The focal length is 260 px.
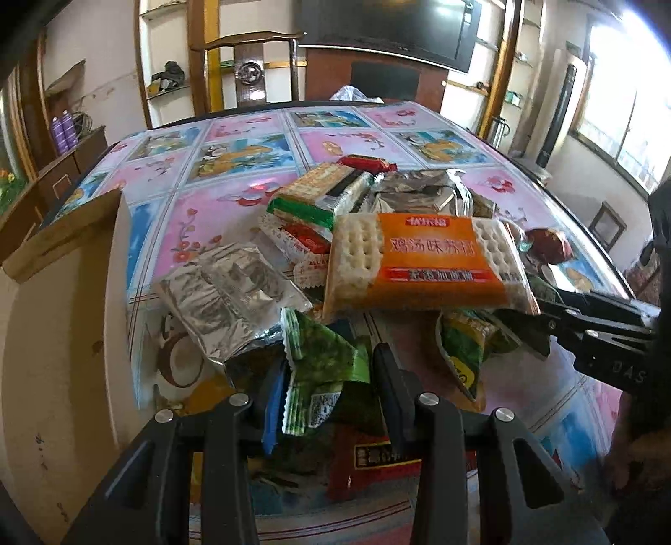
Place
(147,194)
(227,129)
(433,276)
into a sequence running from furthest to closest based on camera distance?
(227,129) → (147,194) → (433,276)

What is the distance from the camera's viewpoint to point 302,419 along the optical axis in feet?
0.27

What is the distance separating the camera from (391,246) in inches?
5.04

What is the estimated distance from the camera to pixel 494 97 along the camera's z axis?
1.48 m

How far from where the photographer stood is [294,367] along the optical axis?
9.2cm

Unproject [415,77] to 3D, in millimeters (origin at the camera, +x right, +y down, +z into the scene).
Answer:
(563, -1422, 1304)

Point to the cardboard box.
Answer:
[63,294]

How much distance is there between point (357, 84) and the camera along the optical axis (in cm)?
126.5

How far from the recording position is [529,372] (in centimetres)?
12.6

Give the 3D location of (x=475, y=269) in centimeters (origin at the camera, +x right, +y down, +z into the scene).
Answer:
(7.1, -0.6, 11.6)

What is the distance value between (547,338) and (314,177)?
0.697 ft

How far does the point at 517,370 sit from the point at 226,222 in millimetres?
241

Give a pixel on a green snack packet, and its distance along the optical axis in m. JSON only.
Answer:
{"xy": [323, 369], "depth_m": 0.092}

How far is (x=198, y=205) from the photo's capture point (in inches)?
8.25

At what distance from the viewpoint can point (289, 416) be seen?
0.269 ft

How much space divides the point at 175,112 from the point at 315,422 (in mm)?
1621

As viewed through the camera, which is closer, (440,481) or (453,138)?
(440,481)

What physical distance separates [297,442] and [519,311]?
0.435ft
